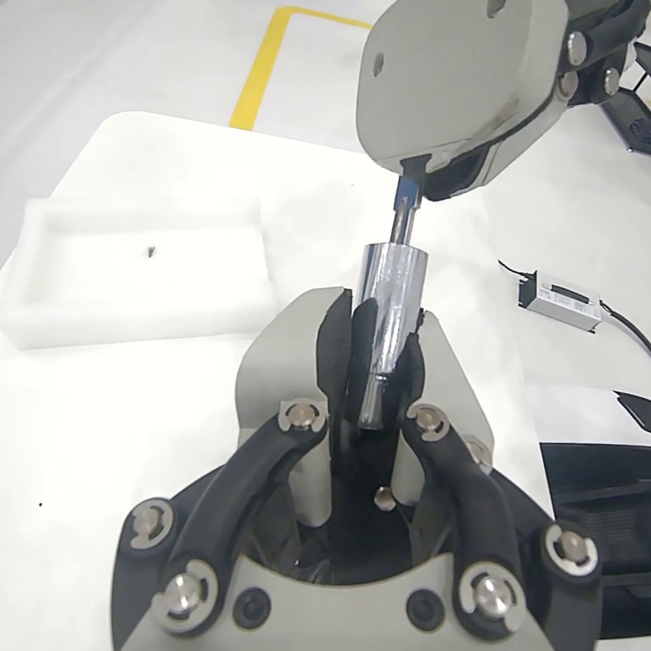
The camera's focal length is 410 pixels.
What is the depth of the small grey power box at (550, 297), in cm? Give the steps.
Physical span ≈ 29.3 cm
Edges: (520, 285), (601, 318)
Span in the image = √((601 - 520)² + (318 - 285)²) = 87 px
Depth = focal length × physical span / span in the image = 410 × 29.3 / 87 = 138.1 cm
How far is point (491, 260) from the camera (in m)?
0.580
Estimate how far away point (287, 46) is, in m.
2.211
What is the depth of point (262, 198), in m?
0.558
